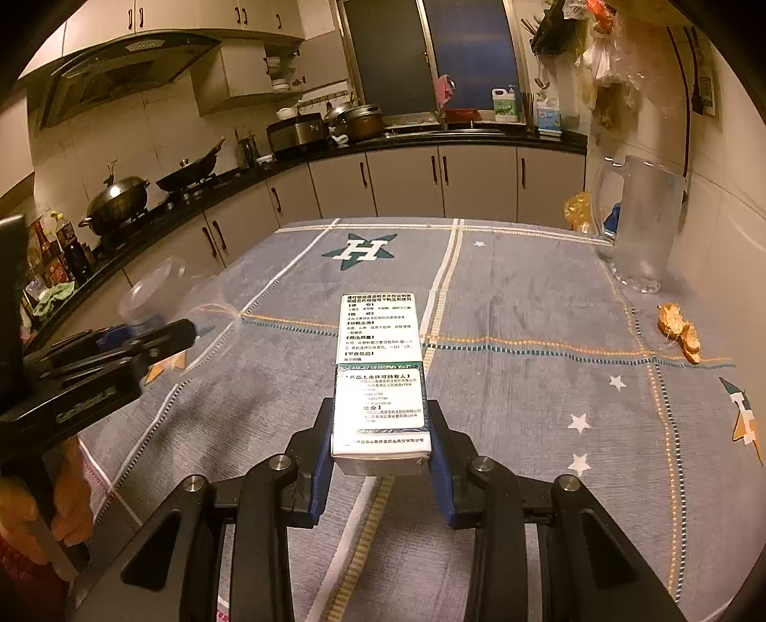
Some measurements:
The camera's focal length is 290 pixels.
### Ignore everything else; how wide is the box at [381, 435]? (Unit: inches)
That'd be about 1.3 in.

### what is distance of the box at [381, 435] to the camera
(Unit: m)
About 0.095 m.

